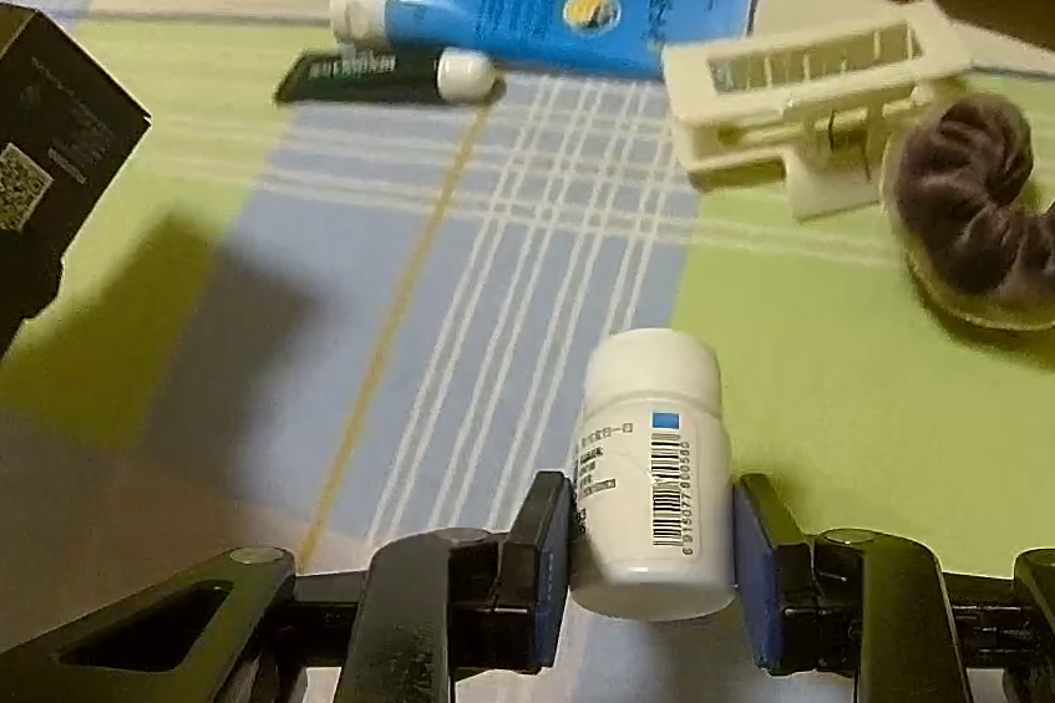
- If a robot asked for the rightmost of the dark velvet scrunchie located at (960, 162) and the blue tube picked the dark velvet scrunchie, did it make a mistake?
(1) yes
(2) no
- 2
- If a scanner read this picture from top to bottom, which of the blue tube or the dark velvet scrunchie would get scanned last?
(1) the blue tube
(2) the dark velvet scrunchie
- 2
- Scanning the photo from the right edge inward, does the dark velvet scrunchie show up earlier than the small white pill bottle located at (649, 555)?
(1) yes
(2) no
- 1
- Suppose the blue tube and the small white pill bottle located at (649, 555) were shifted, keeping their distances from the camera, so it looked straight through both. Which would be in front, the small white pill bottle located at (649, 555) or the blue tube?
(1) the blue tube
(2) the small white pill bottle
- 2
- If the items were numbered upward starting from the bottom of the picture, which of the small white pill bottle located at (649, 555) or the blue tube gets the smaller number?
(1) the blue tube
(2) the small white pill bottle
- 2
- When handing tools across in bottom-to-top image order, which of the small white pill bottle located at (649, 555) or the dark velvet scrunchie passes over first?
(1) the small white pill bottle
(2) the dark velvet scrunchie
- 1
